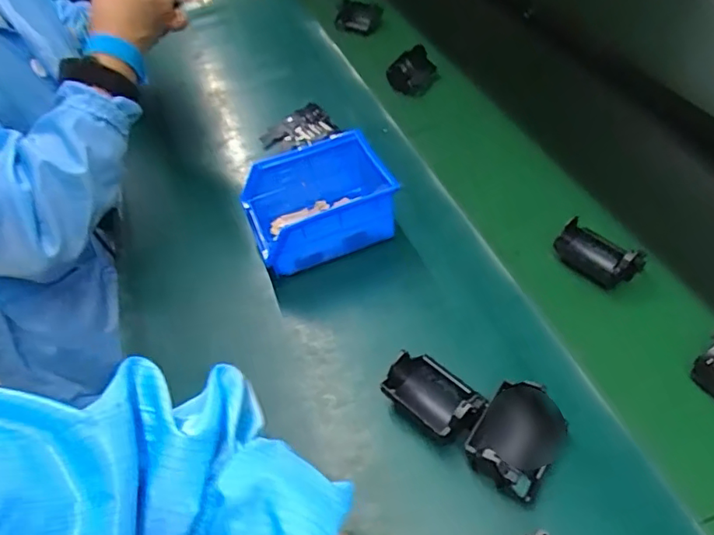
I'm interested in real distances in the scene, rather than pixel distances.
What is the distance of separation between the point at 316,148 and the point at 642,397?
375 millimetres

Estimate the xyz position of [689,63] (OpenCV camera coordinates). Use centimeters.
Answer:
(54.5, -33.5, 91.4)

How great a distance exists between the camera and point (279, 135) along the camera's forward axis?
2.378ft

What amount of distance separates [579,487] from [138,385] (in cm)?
29.4

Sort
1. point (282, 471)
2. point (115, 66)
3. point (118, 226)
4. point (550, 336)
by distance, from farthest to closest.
1. point (118, 226)
2. point (115, 66)
3. point (550, 336)
4. point (282, 471)

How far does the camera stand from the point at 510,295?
47.6 cm

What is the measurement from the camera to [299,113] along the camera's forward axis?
0.73m

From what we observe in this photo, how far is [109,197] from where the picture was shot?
1.855 ft

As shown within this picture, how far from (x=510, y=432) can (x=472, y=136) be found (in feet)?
1.42

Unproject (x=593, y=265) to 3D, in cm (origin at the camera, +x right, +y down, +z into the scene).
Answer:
(21.9, -0.2, 51.6)

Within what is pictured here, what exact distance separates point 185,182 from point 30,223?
0.25m

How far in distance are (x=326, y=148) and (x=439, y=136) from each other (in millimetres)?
200

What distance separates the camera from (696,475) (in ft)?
1.26

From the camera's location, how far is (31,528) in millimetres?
252

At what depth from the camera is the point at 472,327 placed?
19.24 inches

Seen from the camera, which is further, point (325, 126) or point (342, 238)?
point (325, 126)

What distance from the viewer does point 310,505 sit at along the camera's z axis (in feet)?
0.98

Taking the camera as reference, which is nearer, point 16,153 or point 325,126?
point 16,153

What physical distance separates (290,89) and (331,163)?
0.29 metres

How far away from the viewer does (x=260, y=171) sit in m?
0.57

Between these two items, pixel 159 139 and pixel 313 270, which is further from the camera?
pixel 159 139

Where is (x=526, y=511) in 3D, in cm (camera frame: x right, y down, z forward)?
(11.4, 16.4, 37.5)

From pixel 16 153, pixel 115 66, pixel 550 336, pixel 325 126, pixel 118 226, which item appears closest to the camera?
pixel 550 336
